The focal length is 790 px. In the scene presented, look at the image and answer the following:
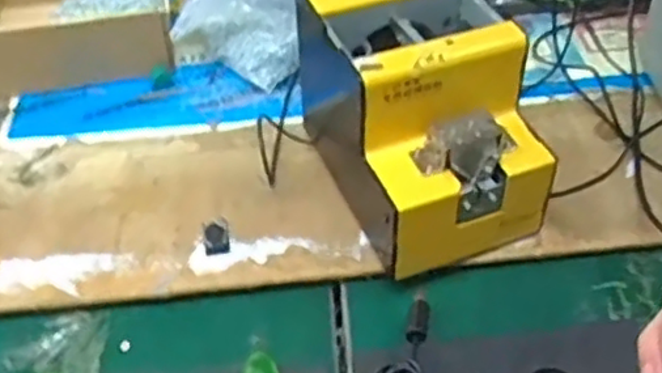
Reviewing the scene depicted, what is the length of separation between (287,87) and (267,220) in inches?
6.08

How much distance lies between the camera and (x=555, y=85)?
0.72 m

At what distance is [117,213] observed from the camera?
630 millimetres

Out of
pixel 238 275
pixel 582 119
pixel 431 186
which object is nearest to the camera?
pixel 431 186

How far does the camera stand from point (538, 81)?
731mm

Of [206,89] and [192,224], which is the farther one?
[206,89]

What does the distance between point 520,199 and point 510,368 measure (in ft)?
0.40

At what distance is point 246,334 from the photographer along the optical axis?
0.56 meters

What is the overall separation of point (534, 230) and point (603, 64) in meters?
0.23

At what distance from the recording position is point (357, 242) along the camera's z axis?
1.936 feet

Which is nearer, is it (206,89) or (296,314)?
(296,314)

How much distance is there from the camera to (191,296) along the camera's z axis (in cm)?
57.6

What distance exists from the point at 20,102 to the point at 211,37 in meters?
0.18

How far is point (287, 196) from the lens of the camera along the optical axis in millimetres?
642

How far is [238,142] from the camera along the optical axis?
68.8cm

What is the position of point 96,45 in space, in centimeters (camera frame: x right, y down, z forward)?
(-21.0, -12.7, 71.7)

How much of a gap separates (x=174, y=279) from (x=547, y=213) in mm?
286

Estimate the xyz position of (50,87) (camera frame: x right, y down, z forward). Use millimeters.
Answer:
(-258, -92, 740)

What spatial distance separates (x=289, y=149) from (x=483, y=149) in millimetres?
189

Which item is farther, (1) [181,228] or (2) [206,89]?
(2) [206,89]

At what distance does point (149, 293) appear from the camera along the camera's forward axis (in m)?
0.57

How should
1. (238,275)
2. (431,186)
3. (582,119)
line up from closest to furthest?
(431,186), (238,275), (582,119)

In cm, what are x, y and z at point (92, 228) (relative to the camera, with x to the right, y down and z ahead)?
(-18.6, 3.3, 62.3)
